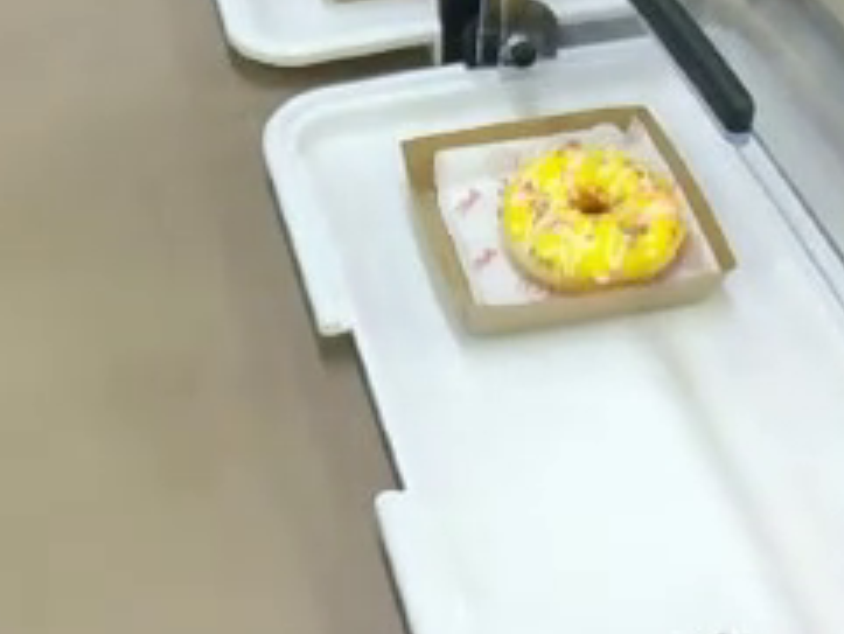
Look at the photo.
Which is smaller in the real world: the cardboard box seen at <681, 288> or the yellow donut?
The yellow donut
In camera terms, the target is the yellow donut seen at <590, 222>: what left/right, up/down and forward/back move should the cardboard box seen at <681, 288> make to get there?
0.042 m to the left, 0.034 m up and 0.018 m forward
